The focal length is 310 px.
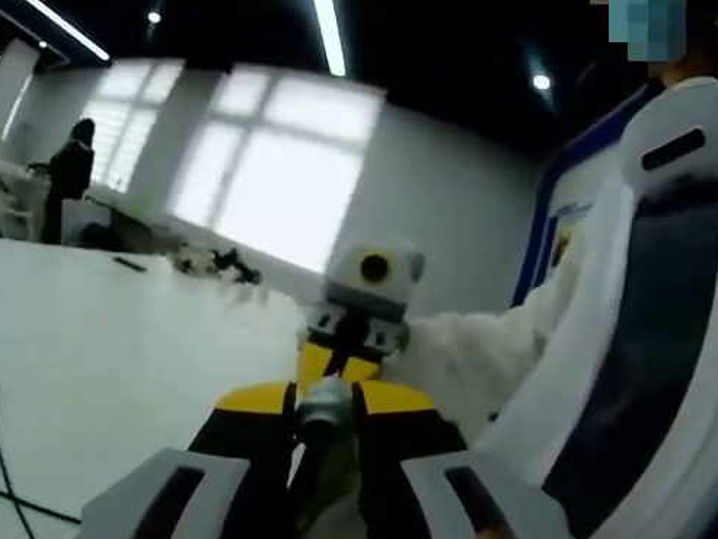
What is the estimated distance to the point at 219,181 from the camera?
247.7 centimetres

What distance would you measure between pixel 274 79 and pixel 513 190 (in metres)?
2.44

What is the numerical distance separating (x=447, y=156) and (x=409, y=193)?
0.48 meters

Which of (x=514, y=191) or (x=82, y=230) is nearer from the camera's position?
(x=82, y=230)

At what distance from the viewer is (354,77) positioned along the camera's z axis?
2443 millimetres

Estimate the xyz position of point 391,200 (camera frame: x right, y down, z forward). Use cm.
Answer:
(26.8, -56.0, 247.1)

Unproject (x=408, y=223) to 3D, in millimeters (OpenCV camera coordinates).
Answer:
(406, -367, 2471)

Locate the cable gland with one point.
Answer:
(325,404)

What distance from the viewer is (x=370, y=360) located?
22.7 centimetres

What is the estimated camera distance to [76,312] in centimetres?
51.4

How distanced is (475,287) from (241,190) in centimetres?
217.3

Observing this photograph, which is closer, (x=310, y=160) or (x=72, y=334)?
(x=72, y=334)

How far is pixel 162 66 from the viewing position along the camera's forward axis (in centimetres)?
243.3

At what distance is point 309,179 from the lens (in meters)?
2.48

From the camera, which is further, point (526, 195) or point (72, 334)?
point (526, 195)

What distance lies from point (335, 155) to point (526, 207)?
5.762 ft

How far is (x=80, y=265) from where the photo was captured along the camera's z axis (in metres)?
0.78

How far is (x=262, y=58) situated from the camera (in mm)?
2438
